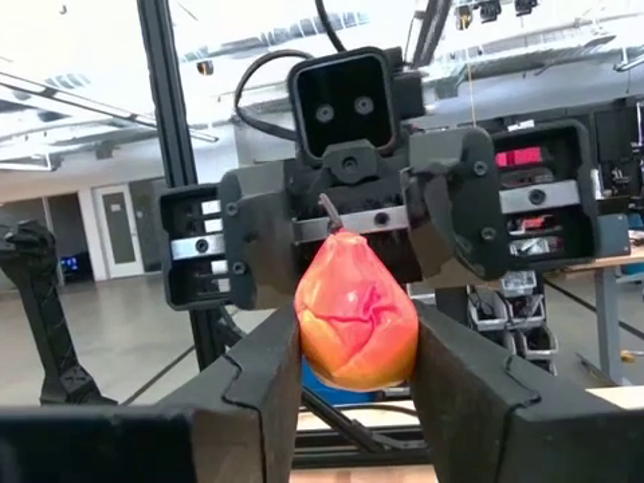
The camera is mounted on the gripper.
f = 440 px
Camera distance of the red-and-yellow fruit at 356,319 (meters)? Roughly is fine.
around 0.09m
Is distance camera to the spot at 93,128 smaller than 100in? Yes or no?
no
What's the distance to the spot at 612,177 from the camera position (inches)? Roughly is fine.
around 177in
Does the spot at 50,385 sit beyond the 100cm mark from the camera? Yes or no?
no
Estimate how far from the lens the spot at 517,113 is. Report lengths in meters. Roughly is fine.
around 5.18m
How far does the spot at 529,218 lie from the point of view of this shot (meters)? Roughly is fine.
around 0.18m
